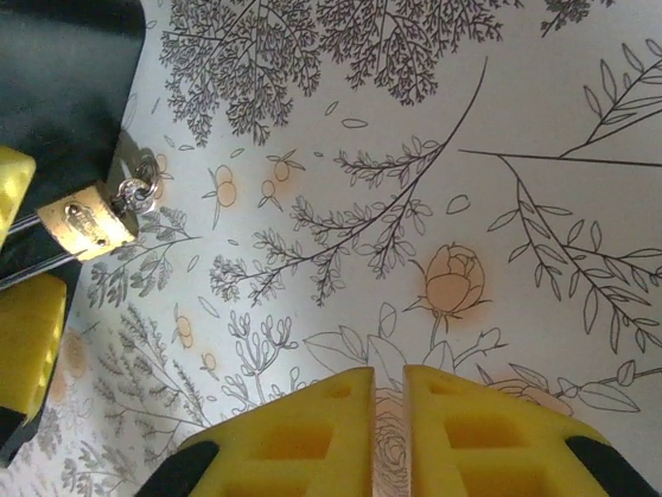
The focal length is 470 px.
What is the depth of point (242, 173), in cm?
16.2
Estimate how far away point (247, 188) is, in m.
0.162
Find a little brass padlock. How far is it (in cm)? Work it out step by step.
Location: (83, 221)
Opposite edges: (76, 192), (104, 253)
Size in pixels = √((104 - 76)² + (253 - 192)²) = 67 px
Real size ≈ 2.7 cm
Depth = focal length · real size / size in pixels = 470 · 2.7 / 67 = 18.9 cm
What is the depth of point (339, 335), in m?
0.144
